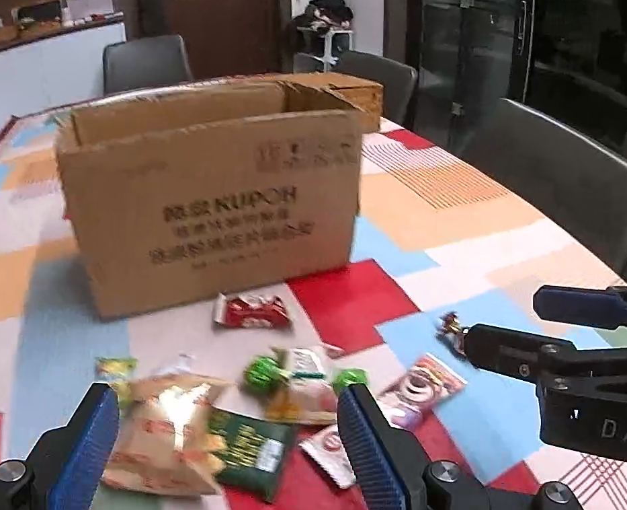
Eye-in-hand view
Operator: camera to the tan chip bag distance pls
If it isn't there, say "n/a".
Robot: Looks like 18.7 centimetres.
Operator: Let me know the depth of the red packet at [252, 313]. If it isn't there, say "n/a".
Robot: That's 30.6 centimetres.
